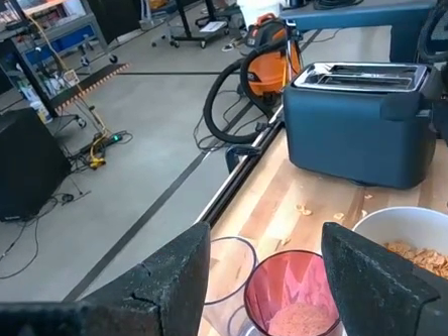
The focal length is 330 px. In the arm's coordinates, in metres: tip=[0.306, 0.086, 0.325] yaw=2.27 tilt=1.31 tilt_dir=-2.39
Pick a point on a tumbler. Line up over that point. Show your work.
Tumbler: pixel (290, 302)
Going straight down, the gripper lands: below the picture
Offset right in the picture ≈ -0.003 m
Offset up in the picture ≈ 0.129 m
Picture right, in the arm's axes = (cos(yaw), sin(yaw)) = (cos(2.27), sin(2.27)) = (-0.644, 0.765)
Picture up, in the arm's axes = (-sin(yaw), cos(yaw)) = (-0.765, -0.644)
Move = offset right * picture right + offset up * picture up = -0.003 * (-0.644, 0.765) + 0.129 * (-0.765, -0.644) = (-0.097, -0.085) m
Goal = tip + move = (0.306, 0.086) + (-0.097, -0.085) = (0.209, 0.001) m
Distance to move = sqrt((-0.097)^2 + (-0.085)^2) = 0.129 m
Already lined up (within 0.02 m)? 0.129 >= 0.02, so no
